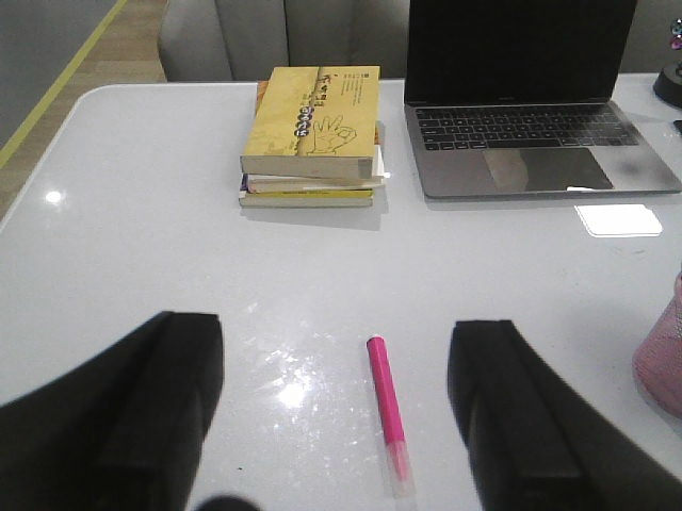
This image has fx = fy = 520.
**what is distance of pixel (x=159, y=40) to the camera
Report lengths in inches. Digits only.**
36.3

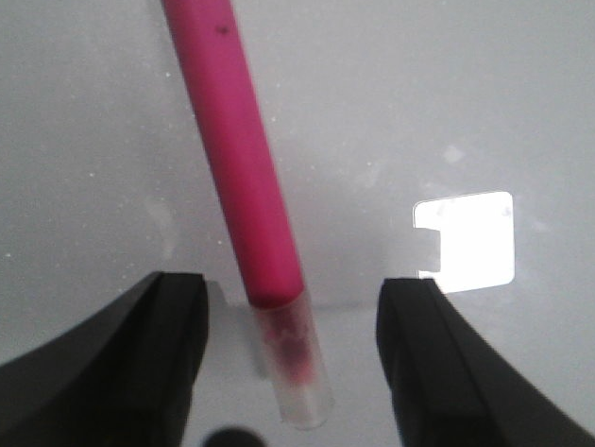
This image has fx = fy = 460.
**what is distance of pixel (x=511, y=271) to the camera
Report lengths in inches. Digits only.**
5.2

